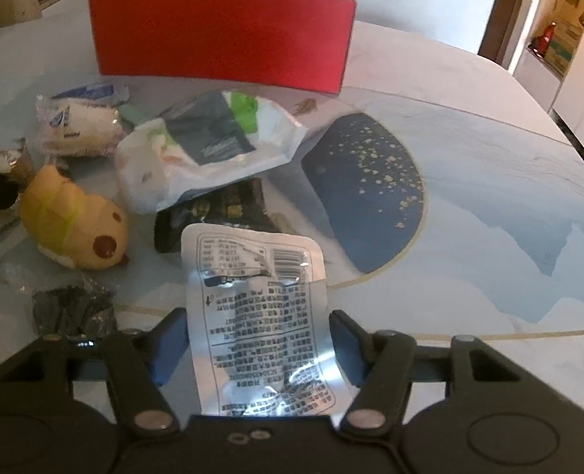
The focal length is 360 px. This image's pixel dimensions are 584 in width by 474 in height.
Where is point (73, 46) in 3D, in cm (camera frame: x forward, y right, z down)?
(41.6, -32.5, -29.1)

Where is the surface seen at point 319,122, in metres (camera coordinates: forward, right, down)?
(0.324, 0.027, -0.106)

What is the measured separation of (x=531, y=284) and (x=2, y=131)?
0.513 metres

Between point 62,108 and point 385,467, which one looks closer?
point 385,467

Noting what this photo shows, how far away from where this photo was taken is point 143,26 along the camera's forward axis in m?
0.305

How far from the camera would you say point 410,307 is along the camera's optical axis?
0.691 feet

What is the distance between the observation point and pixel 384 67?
0.432 meters

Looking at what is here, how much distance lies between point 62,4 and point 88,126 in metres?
0.729

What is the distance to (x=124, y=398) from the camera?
0.058m

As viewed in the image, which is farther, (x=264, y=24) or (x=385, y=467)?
(x=264, y=24)

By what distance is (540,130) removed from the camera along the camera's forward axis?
1.346 feet

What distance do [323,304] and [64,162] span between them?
240 mm

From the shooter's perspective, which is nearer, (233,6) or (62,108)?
(62,108)

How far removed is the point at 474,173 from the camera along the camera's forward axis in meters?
0.309

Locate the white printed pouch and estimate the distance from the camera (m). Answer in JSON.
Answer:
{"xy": [260, 318], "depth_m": 0.133}

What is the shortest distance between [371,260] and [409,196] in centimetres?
7.7

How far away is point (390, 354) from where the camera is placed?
84 mm

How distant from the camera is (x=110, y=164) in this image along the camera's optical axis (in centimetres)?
25.7
